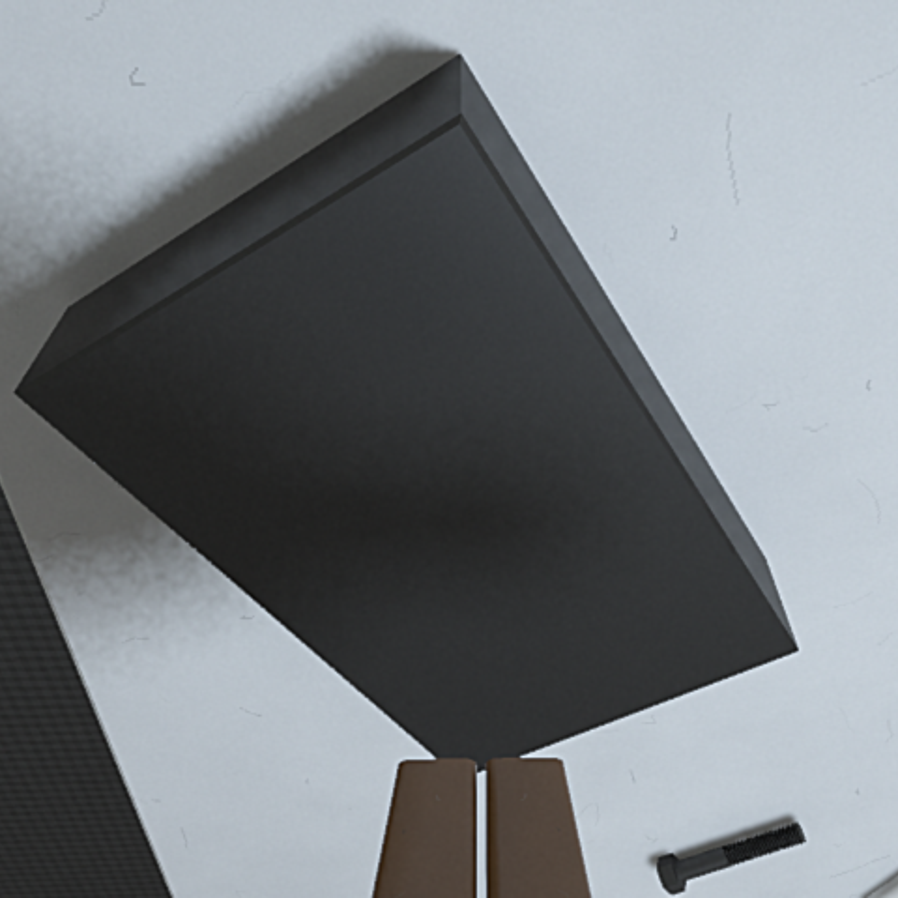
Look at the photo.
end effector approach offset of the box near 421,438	5.2 cm
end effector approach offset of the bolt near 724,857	7.1 cm
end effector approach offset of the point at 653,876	7.7 cm
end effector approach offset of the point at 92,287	7.7 cm
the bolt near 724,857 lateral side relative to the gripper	right
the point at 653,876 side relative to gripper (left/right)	right
